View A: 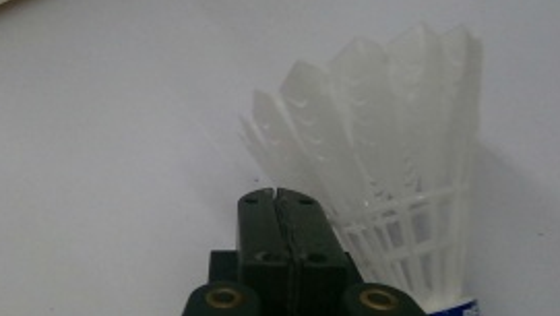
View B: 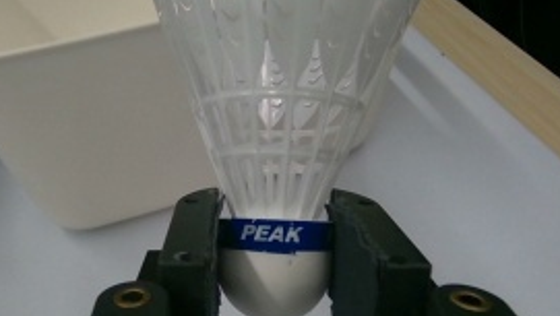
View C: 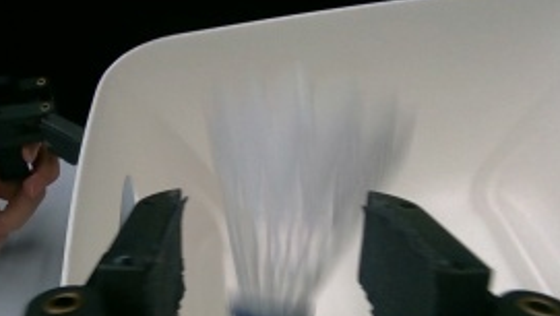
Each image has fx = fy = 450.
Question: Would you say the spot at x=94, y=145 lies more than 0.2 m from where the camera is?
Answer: No.

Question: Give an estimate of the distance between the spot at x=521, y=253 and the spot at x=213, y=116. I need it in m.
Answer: Roughly 0.209 m.

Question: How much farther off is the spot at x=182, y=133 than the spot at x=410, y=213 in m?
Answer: Roughly 0.154 m.

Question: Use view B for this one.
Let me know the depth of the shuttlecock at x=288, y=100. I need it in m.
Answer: Roughly 0.086 m.

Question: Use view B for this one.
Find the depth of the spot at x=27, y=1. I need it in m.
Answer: Roughly 0.317 m.

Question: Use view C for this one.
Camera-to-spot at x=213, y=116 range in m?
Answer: Roughly 0.246 m.

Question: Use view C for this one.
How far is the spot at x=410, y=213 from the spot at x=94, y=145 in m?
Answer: Roughly 0.127 m.

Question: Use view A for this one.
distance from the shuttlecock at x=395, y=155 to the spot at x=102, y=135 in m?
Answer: Roughly 0.101 m.

